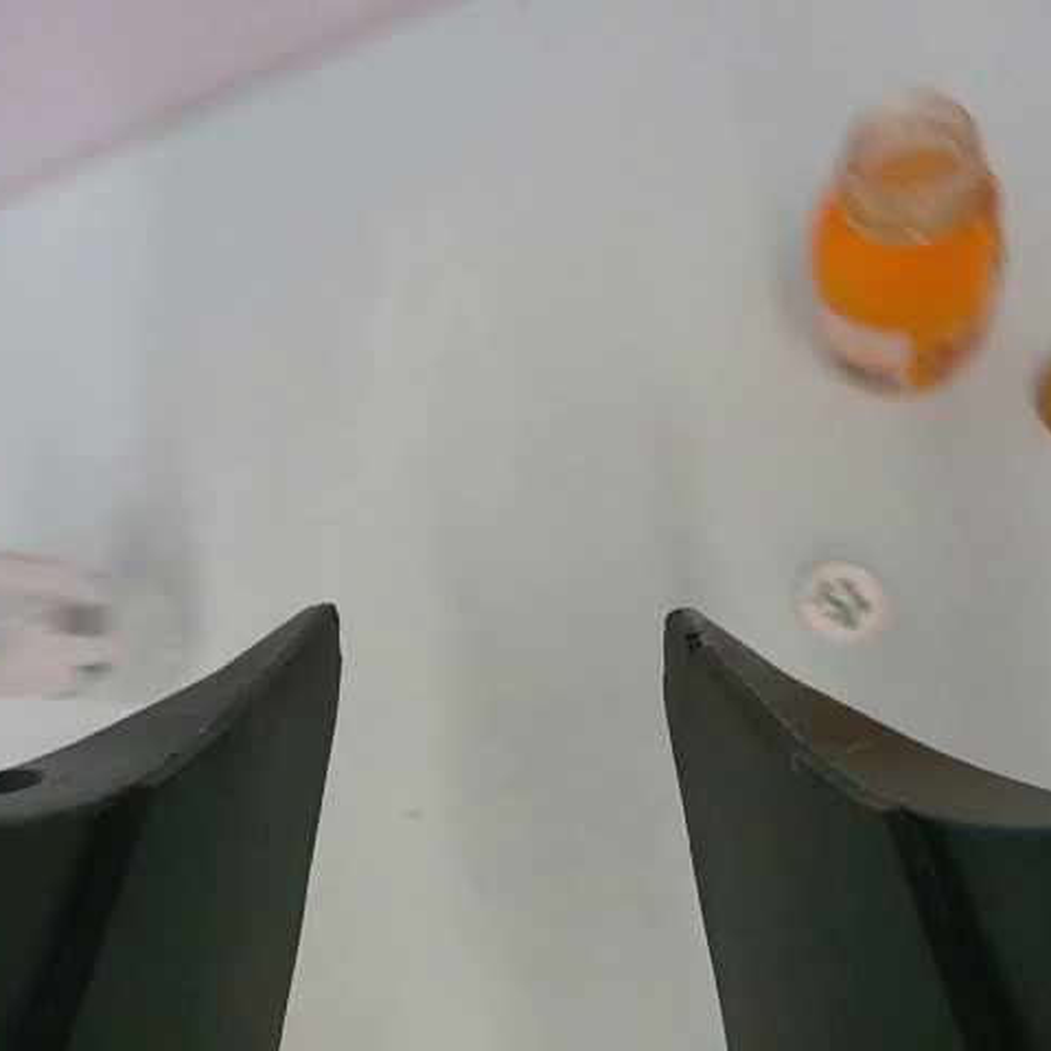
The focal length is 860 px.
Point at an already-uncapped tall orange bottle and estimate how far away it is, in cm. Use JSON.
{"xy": [907, 231], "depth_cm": 25.8}
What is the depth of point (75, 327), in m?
0.558
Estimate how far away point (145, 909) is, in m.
0.070
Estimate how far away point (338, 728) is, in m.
0.400
